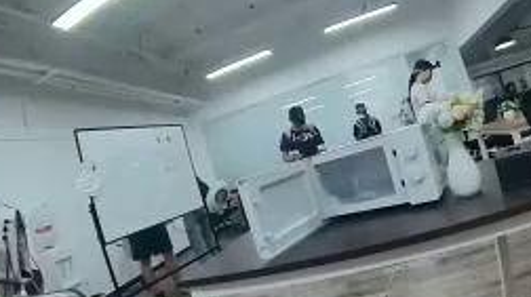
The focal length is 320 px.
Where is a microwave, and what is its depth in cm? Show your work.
Location: (392, 169)
Edges: (249, 220), (435, 157)
Apparent size = √((435 − 249)² + (220 − 157)²) = 196 px
Actual size ≈ 59.8 cm
Depth = focal length × actual size / apparent size = 320 × 59.8 / 196 = 97.6 cm
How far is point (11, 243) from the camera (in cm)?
167.7
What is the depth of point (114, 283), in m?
2.170
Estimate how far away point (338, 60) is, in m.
5.594
